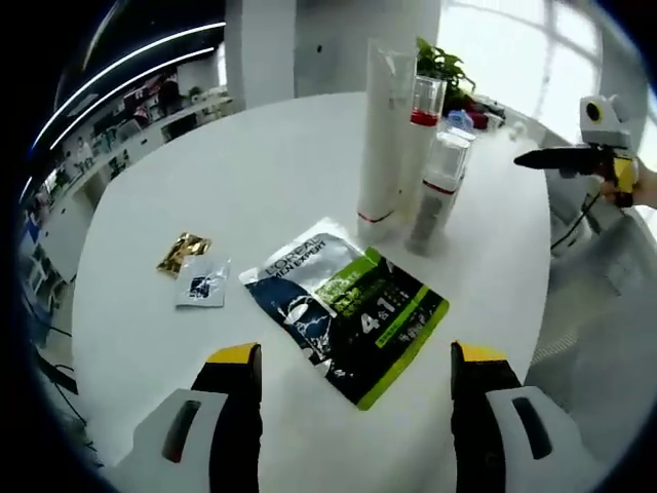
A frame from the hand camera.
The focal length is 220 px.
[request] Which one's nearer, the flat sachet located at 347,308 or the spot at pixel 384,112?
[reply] spot at pixel 384,112
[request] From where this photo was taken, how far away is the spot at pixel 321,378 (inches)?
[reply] 5.5
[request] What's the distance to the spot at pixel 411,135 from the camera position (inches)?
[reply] 6.8
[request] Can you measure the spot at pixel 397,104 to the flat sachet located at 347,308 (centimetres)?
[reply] 16.3
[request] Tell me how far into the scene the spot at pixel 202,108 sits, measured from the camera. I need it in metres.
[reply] 1.463
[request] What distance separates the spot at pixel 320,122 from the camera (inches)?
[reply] 21.2
